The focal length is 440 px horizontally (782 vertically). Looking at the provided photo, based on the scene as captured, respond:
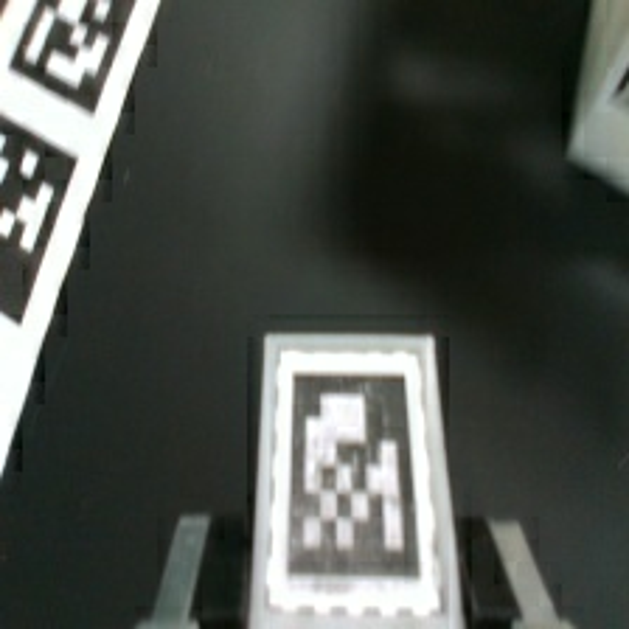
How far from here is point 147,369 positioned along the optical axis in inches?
6.91

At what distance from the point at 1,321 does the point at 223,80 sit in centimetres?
10.8

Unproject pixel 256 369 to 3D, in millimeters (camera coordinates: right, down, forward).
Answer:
(-24, 13, 174)

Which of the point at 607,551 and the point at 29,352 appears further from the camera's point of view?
the point at 29,352

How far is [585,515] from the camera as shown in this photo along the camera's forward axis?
0.158 m

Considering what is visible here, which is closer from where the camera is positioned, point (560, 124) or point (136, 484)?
point (136, 484)

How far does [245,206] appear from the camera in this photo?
0.189 m

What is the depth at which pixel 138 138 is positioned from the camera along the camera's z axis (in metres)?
0.198

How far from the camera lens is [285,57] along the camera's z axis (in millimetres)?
203

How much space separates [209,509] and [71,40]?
0.144 metres

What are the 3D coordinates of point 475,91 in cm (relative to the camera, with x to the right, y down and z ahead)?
(6.9, -5.4, 19.5)

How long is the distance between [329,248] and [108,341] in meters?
0.092

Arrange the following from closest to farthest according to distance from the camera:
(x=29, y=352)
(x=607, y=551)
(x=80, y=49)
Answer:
(x=607, y=551) → (x=29, y=352) → (x=80, y=49)

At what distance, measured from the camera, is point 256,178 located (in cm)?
19.1

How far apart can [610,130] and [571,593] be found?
0.332 feet

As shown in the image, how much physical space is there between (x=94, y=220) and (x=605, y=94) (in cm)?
20.7

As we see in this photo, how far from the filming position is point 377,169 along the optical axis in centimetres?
18.9

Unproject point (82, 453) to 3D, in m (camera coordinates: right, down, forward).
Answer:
(-0.090, 0.031, 0.170)

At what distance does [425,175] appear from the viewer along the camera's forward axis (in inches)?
7.40

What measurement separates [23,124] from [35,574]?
113 millimetres

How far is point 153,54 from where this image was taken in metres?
0.207

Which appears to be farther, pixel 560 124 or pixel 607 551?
pixel 560 124

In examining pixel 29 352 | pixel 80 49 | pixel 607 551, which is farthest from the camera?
pixel 80 49
